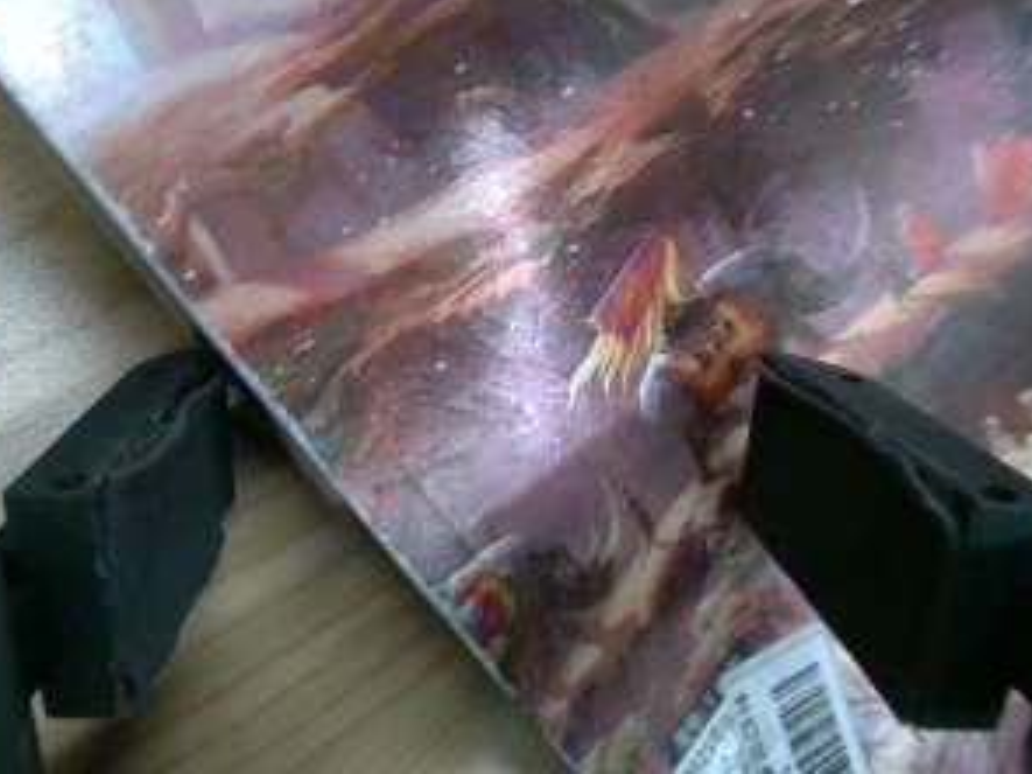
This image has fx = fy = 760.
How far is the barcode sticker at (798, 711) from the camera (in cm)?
9.8
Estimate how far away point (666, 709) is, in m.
0.09
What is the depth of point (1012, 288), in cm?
11.7
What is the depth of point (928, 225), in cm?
11.4
